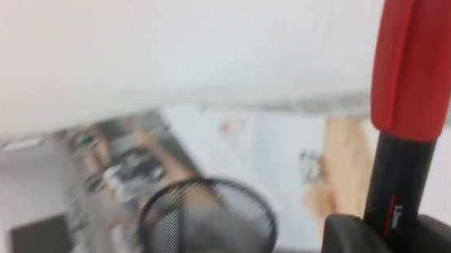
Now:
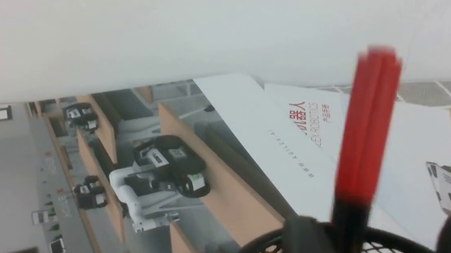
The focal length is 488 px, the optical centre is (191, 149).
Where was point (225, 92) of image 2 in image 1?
[178, 116]
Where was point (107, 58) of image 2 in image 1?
[100, 99]
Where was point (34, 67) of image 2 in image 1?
[53, 109]
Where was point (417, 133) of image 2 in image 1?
[300, 134]
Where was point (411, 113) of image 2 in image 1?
[301, 121]
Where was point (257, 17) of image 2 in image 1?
[196, 66]
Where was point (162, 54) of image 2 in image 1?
[136, 94]
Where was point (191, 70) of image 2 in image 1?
[156, 103]
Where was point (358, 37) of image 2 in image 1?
[267, 72]
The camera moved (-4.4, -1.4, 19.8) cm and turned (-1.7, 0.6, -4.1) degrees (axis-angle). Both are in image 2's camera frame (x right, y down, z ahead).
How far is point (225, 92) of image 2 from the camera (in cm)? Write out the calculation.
In image 1: (178, 116)
Lens distortion: small
Corrected for the turn = (178, 116) rotated by (1.7, -0.6, 4.1) degrees = (176, 100)
Shift in x = 176 - 225 = -49 px
Pixels from centre = 176 - 191 = -15 px
Depth = (focal length × move right - pixels from centre × move ahead) / shift = (488 × (-4.4) - (-15) × 19.8) / (-49) = (-2147.2 - (-297)) / (-49) = -1850.2 / (-49) = 37.8 cm
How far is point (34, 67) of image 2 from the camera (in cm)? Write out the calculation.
In image 1: (53, 109)
Lens distortion: small
Corrected for the turn = (53, 109) rotated by (1.7, -0.6, 4.1) degrees = (51, 84)
Shift in x = 51 - 34 = 17 px
Pixels from centre = 51 - 191 = -140 px
Depth = (focal length × move right - pixels from centre × move ahead) / shift = (488 × (-4.4) - (-140) × 19.8) / 17 = (-2147.2 - (-2772)) / 17 = 624.8 / 17 = 36.8 cm
